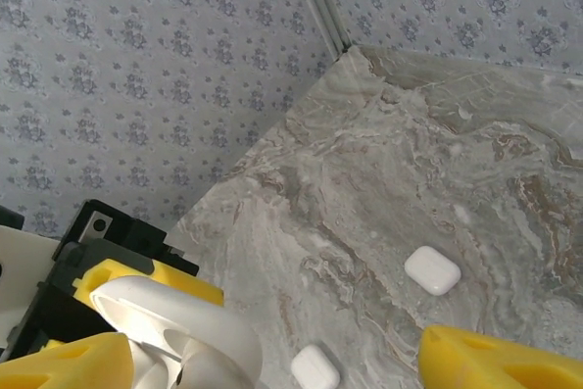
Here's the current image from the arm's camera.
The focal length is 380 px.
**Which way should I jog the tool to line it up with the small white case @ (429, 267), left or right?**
Right

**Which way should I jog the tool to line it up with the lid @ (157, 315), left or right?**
Left

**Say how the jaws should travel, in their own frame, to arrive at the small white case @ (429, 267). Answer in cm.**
18.4 centimeters right, 18.6 centimeters down and 29.8 centimeters forward

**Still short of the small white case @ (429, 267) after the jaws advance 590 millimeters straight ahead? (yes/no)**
No

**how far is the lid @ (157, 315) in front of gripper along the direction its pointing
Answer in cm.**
1.0 centimeters

